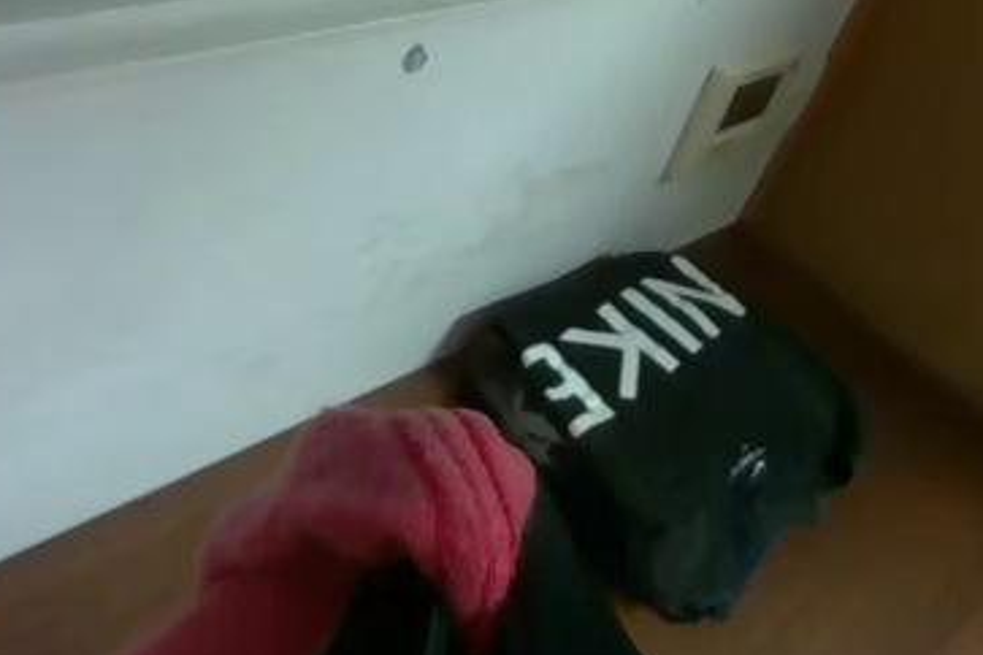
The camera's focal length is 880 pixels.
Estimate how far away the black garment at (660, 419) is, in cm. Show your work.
Real span: about 26.9 cm
Opposite edges: (528, 295), (778, 531)
Apparent span = sqrt((778 - 528)^2 + (531 - 295)^2) = 344 px
Depth = focal length * real span / apparent span = 880 * 26.9 / 344 = 68.8 cm
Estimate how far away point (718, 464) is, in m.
0.67
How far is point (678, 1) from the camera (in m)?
0.66
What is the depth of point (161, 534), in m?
0.60
